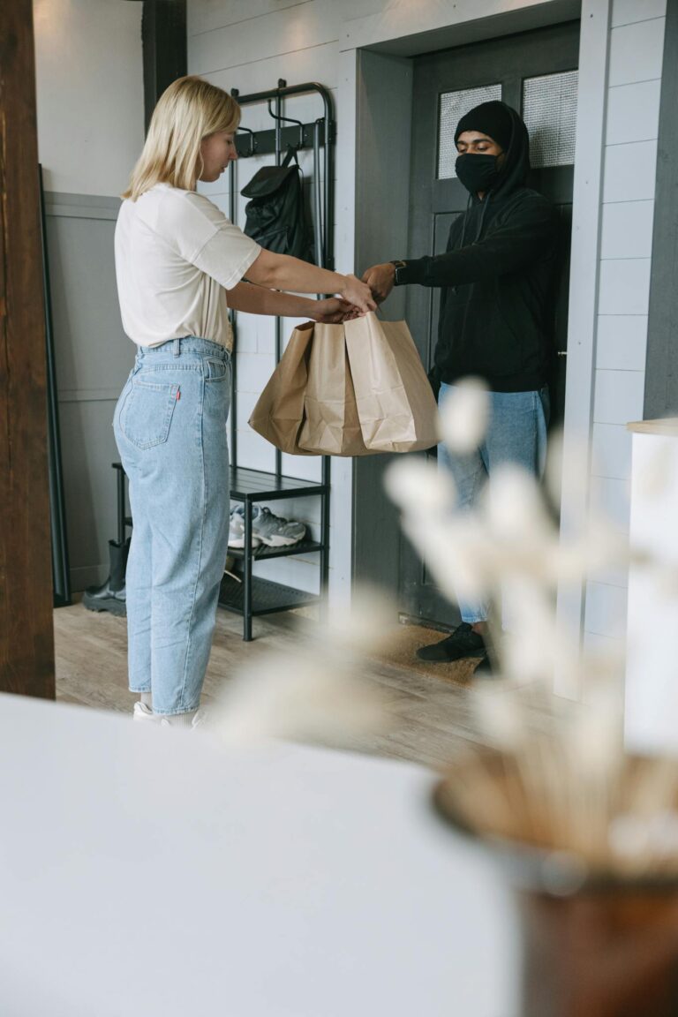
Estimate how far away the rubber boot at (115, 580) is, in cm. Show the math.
Endpoints: (110, 540), (105, 613)
Physical span ~ 29.7 cm
Span in the image = sqrt((110 - 105)**2 + (613 - 540)**2) = 73 px
Focal length ~ 1100 px
Depth = focal length * physical span / span in the image = 1100 * 29.7 / 73 = 447.5 cm
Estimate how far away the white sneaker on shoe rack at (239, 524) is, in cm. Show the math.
Endpoints: (242, 505), (242, 549)
Physical span ~ 16.9 cm
Span in the image = 549 - 505 = 44 px
Depth = focal length * physical span / span in the image = 1100 * 16.9 / 44 = 422.5 cm
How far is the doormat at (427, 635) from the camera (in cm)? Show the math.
Endpoints: (389, 649), (473, 673)
Physical span ~ 30.5 cm
Span in the image = sqrt((473 - 389)**2 + (673 - 649)**2) = 87 px
Depth = focal length * physical span / span in the image = 1100 * 30.5 / 87 = 385.6 cm
